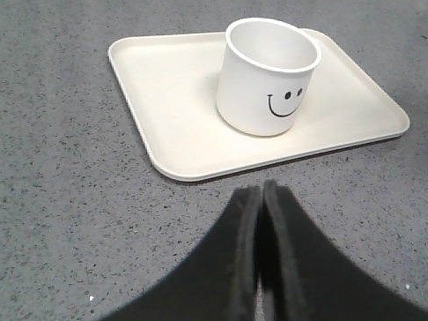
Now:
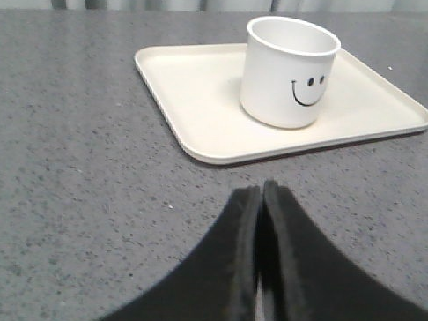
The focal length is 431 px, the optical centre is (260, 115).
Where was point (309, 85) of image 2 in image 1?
[286, 98]
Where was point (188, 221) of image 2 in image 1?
[154, 249]
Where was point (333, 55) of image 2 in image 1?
[311, 70]
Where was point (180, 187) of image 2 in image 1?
[147, 208]
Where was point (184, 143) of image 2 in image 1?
[154, 159]
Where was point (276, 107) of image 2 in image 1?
[251, 117]
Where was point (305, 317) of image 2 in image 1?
on the gripper
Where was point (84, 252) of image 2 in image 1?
[47, 287]
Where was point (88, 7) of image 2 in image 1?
out of view
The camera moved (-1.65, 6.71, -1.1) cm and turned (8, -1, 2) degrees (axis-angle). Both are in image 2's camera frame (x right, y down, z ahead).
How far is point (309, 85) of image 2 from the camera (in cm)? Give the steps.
Same point in image 1: (286, 98)
Lens distortion: small
Corrected for the turn = (286, 98) rotated by (-8, 1, -2) degrees = (294, 157)
Disparity in y = 157 - 85 = 72 px
Pixels from centre = 157 - 115 = 42 px
Depth = (focal length * move down - pixels from centre * move ahead) / disparity = (431 * 6.71 - 42 * (-1.1)) / 72 = (2892.01 - (-46.2)) / 72 = 2938.21 / 72 = 40.8 cm
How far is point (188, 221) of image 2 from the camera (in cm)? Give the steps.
Same point in image 1: (154, 249)
Lens distortion: small
Corrected for the turn = (154, 249) rotated by (-8, 1, -2) degrees = (162, 322)
Disparity in y = 322 - 221 = 101 px
Pixels from centre = 322 - 115 = 207 px
Depth = (focal length * move down - pixels from centre * move ahead) / disparity = (431 * 6.71 - 207 * (-1.1)) / 101 = (2892.01 - (-227.7)) / 101 = 3119.71 / 101 = 30.9 cm
